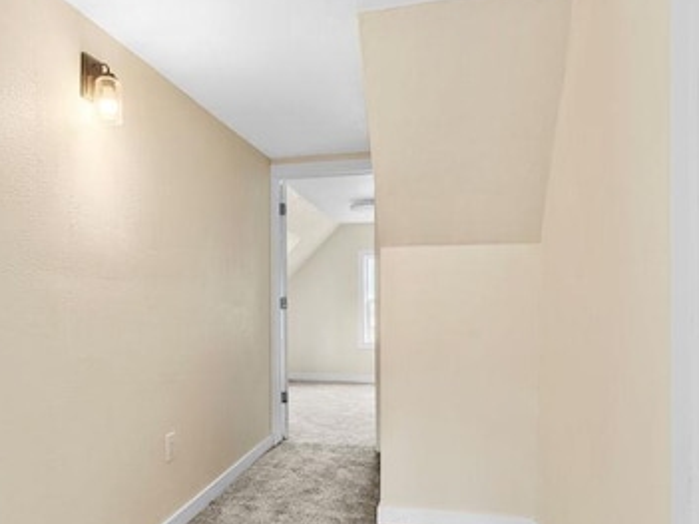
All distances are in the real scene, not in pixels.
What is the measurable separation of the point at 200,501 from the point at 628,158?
246cm

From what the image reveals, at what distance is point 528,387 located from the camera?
2.85 metres

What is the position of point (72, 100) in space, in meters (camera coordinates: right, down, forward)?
(-0.92, -0.53, 2.02)

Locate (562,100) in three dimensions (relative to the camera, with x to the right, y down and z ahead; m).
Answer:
(0.74, -0.56, 2.30)

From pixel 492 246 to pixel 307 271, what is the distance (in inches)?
226

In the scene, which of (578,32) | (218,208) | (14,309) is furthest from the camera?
(218,208)

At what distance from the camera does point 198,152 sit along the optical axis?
10.1 feet

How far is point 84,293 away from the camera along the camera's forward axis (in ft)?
6.78

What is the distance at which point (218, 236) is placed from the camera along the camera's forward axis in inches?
131

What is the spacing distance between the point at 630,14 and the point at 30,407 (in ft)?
6.16

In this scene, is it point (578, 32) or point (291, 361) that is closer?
point (578, 32)

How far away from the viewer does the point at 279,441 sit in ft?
14.3

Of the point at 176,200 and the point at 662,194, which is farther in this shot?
the point at 176,200

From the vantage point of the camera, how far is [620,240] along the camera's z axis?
153cm

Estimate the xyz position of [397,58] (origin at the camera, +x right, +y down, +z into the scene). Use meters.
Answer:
(0.16, -0.73, 2.34)

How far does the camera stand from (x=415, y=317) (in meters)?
2.95

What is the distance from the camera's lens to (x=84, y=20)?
211 centimetres

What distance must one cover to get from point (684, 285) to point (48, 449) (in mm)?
1771

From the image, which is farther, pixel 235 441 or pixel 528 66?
pixel 235 441

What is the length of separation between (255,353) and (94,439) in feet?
6.12

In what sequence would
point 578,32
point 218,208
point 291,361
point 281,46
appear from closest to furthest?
point 578,32
point 281,46
point 218,208
point 291,361

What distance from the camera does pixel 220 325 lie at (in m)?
3.33

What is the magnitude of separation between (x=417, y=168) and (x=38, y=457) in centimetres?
182
